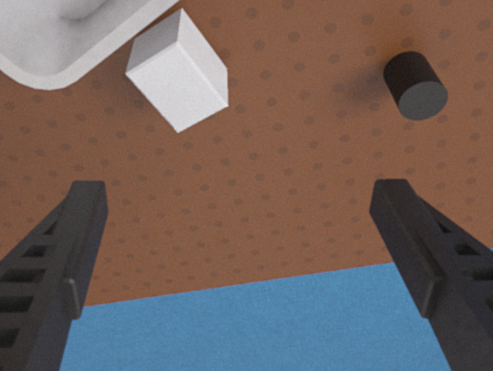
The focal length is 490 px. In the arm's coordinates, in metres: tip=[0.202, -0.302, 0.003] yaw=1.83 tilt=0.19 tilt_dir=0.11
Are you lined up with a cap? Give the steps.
Cap: at (414, 86)
Going straight down, the gripper lands at: (230, 29)
Error right in the picture ≈ 0.072 m
Error up in the picture ≈ -0.012 m
Picture right, in the arm's axes = (cos(yaw), sin(yaw)) = (cos(1.83), sin(1.83)) = (-0.256, 0.967)
Picture up, in the arm's axes = (-sin(yaw), cos(yaw)) = (-0.967, -0.256)
Move = error right × picture right + error up × picture up = 0.072 × (-0.256, 0.967) + (-0.012) × (-0.967, -0.256) = (-0.007, 0.073) m
New position = tip + move = (0.202, -0.302) + (-0.007, 0.073) = (0.195, -0.229) m
Length of the move = √((-0.007)² + 0.073²) = 0.073 m
Lined up (within 0.02 m)? 0.073 ≥ 0.02, so no
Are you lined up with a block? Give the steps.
Block: at (178, 71)
Going straight down, the gripper lands at: (230, 29)
Error right in the picture ≈ -0.020 m
Error up in the picture ≈ -0.003 m
Picture right, in the arm's axes = (cos(yaw), sin(yaw)) = (cos(1.83), sin(1.83)) = (-0.256, 0.967)
Picture up, in the arm's axes = (-sin(yaw), cos(yaw)) = (-0.967, -0.256)
Move = error right × picture right + error up × picture up = -0.020 × (-0.256, 0.967) + (-0.003) × (-0.967, -0.256) = (0.008, -0.019) m
New position = tip + move = (0.202, -0.302) + (0.008, -0.019) = (0.210, -0.321) m
Length of the move = √(0.008² + (-0.019)²) = 0.021 m
Lined up (within 0.02 m)? 0.021 ≥ 0.02, so no
